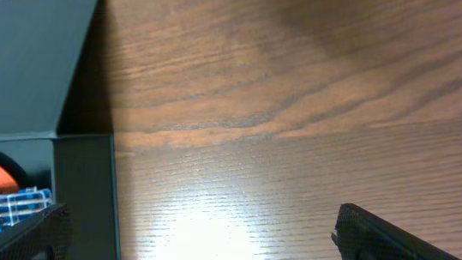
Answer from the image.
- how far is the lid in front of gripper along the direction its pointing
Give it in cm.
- about 20.5 centimeters
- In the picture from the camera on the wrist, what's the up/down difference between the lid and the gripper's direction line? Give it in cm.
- 1.7 centimeters up
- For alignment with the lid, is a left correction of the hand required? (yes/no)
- yes
